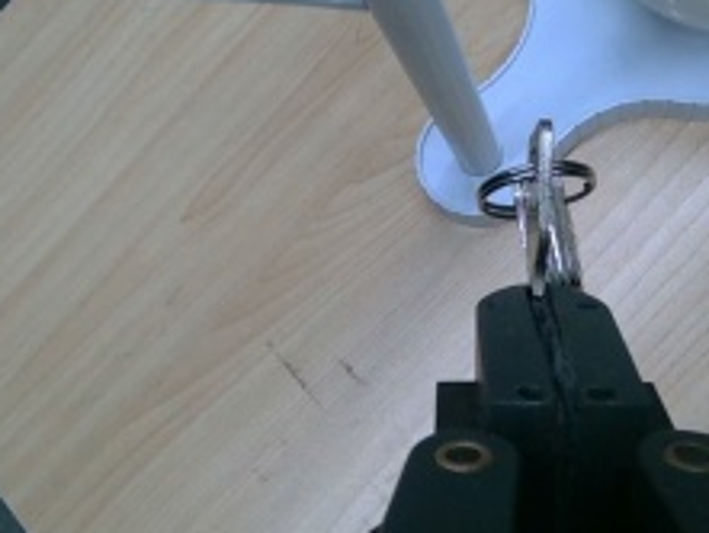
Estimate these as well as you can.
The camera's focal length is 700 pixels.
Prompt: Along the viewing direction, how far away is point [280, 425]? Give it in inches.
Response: 12.8in

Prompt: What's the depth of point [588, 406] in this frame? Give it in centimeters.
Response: 7.6cm

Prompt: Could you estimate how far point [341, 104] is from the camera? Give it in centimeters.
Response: 35.1cm

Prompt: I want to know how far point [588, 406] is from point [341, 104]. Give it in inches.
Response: 11.5in

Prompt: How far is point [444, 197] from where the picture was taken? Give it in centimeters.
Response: 31.1cm

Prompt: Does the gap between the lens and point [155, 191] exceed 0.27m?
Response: yes

